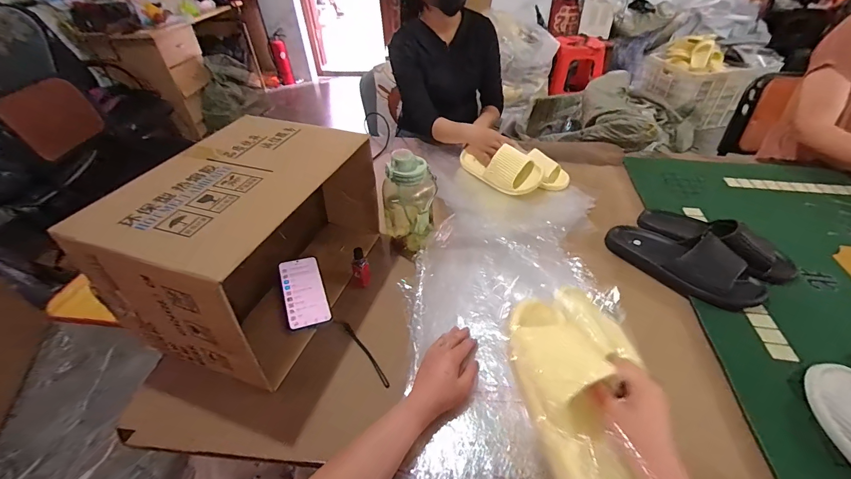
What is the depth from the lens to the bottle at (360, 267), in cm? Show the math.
Opposite edges: (358, 247), (363, 287)
True span across the line of sight ≈ 7.9 cm
Span in pixels = √((363 − 358)² + (287 − 247)²) = 40 px
Focal length ≈ 370 px
Distance from the camera = focal length × true span / span in pixels = 370 × 7.9 / 40 = 73.1 cm
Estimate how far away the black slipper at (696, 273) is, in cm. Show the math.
Opposite edges: (618, 225), (756, 305)
True span across the line of sight ≈ 31.0 cm
Span in pixels = √((756 − 618)² + (305 − 225)²) = 160 px
Distance from the camera = focal length × true span / span in pixels = 370 × 31.0 / 160 = 71.7 cm
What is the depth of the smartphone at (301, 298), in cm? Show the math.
Opposite edges: (297, 259), (311, 326)
True span across the line of sight ≈ 12.9 cm
Span in pixels = √((311 − 297)² + (326 − 259)²) = 68 px
Distance from the camera = focal length × true span / span in pixels = 370 × 12.9 / 68 = 70.2 cm
